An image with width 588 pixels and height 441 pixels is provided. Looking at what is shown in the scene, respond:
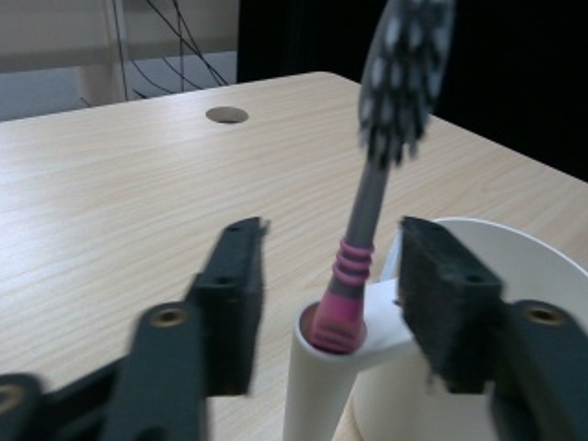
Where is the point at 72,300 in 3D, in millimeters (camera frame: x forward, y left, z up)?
(230, 127, -46)

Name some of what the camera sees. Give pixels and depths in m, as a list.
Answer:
- pink grip (339, 318): 0.088 m

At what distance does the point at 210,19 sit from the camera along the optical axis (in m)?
1.54

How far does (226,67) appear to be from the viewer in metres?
1.71

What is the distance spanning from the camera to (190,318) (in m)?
0.07

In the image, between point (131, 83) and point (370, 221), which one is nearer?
point (370, 221)

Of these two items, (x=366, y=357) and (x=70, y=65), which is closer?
(x=366, y=357)

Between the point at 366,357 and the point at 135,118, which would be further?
the point at 135,118

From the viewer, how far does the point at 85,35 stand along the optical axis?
130.7 cm

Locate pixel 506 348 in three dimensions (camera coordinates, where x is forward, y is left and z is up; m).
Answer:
(0.064, -0.034, -0.021)

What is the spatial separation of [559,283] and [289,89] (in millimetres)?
474

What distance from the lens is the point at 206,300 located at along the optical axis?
0.07 meters

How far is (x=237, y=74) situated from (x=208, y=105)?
1049mm

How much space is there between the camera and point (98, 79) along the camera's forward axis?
1.58m

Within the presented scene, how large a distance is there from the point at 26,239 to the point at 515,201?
41.1 centimetres

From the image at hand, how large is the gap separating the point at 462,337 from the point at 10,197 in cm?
33.3

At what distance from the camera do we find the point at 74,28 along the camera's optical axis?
1277 millimetres

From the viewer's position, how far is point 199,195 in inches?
12.91
